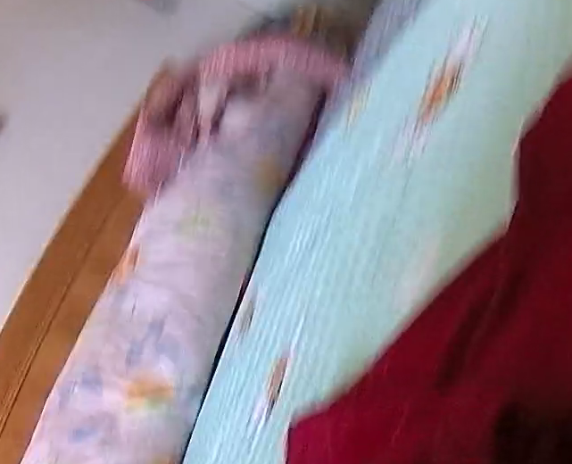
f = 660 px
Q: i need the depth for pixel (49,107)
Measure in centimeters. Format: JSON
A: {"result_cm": 210.6}
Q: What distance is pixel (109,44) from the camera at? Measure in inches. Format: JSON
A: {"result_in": 91.5}
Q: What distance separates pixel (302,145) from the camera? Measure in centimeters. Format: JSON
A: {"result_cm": 157.8}
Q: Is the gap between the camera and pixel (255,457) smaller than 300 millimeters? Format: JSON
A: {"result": false}
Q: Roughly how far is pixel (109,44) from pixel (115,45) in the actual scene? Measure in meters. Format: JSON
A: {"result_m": 0.024}
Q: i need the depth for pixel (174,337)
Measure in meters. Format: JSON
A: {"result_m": 1.151}
